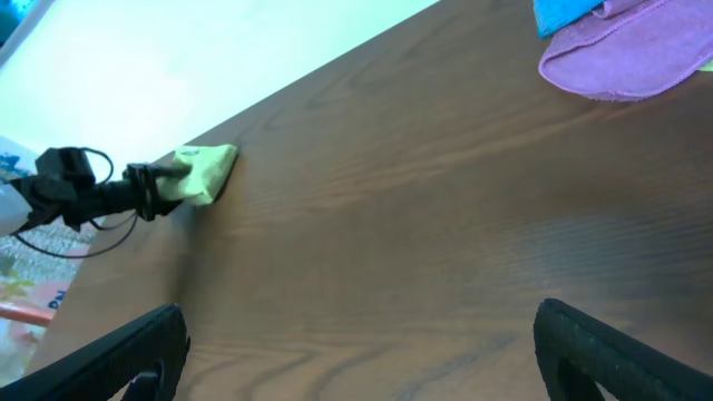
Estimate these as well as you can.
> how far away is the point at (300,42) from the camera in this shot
About 68.4 centimetres
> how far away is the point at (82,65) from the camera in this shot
About 79.8 centimetres
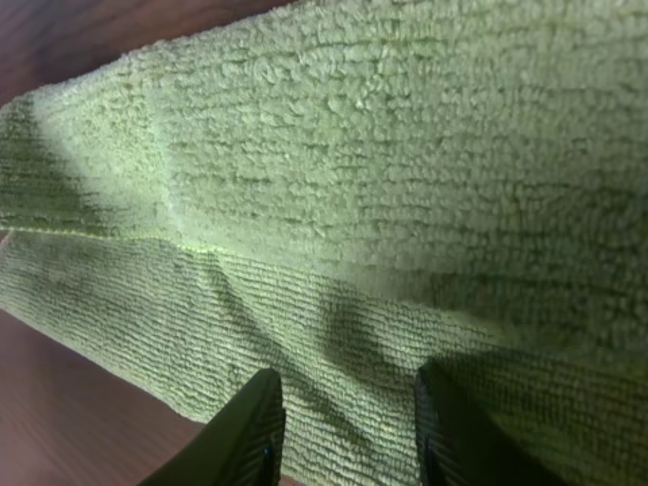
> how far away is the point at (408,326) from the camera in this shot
About 9.4 centimetres
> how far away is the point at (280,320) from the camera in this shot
About 11.6 centimetres
